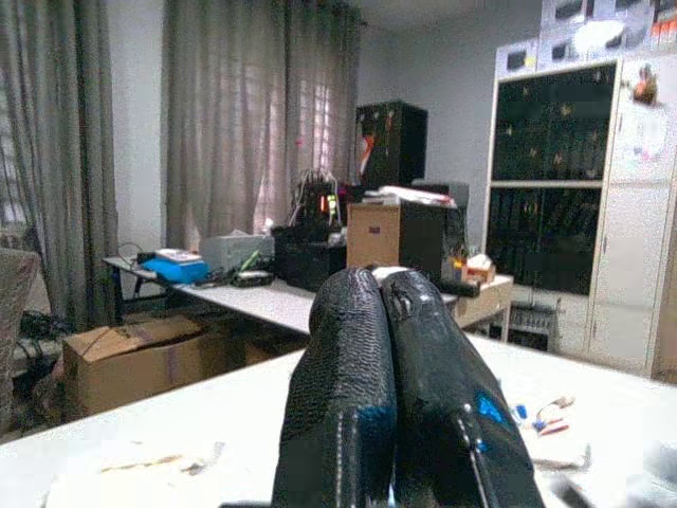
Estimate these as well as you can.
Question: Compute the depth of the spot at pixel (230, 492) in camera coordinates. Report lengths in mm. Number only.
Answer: 495

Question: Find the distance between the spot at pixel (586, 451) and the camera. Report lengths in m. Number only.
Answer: 0.57

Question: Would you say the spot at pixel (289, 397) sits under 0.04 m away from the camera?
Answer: no

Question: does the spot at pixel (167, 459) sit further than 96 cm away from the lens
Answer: no

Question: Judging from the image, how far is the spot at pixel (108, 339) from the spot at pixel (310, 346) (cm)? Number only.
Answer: 150

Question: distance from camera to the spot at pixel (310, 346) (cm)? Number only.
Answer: 7

